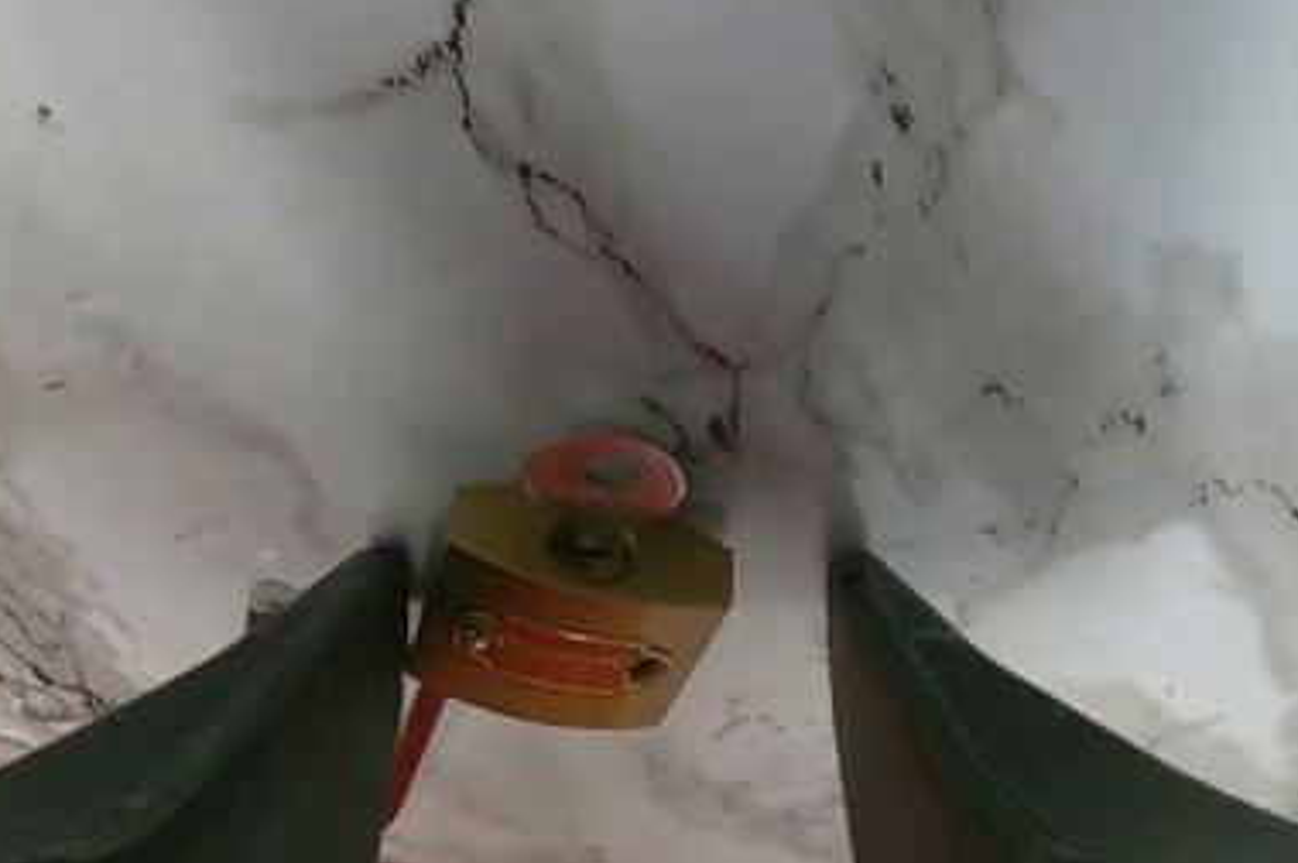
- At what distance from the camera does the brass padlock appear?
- about 0.132 meters
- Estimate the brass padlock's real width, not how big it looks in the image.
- about 0.029 meters
